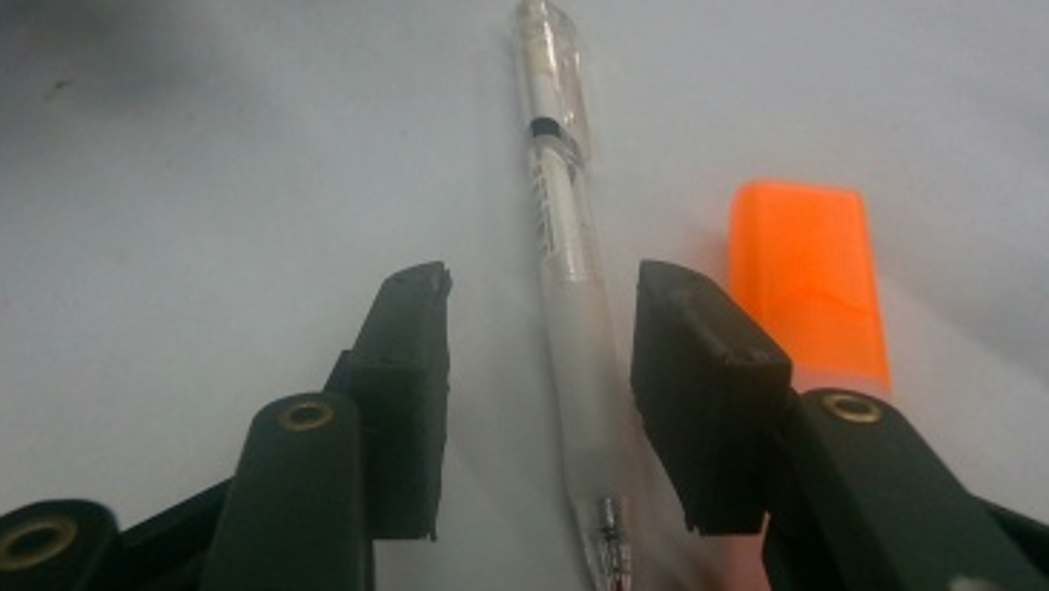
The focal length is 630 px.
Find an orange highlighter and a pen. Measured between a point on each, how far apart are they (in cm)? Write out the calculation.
Orange highlighter: pixel (801, 282), depth ≈ 10.6 cm
Pen: pixel (588, 383), depth ≈ 11.0 cm
Offset across the image ≈ 4.0 cm
Depth offset = 11.0 − 10.6 = 0.4 cm
Total distance = √(offset across the image² + depth offset²) = √(4.0² + 0.4²) = 4.0 cm
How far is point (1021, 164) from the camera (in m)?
0.139
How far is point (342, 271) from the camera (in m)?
0.127
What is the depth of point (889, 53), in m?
0.159
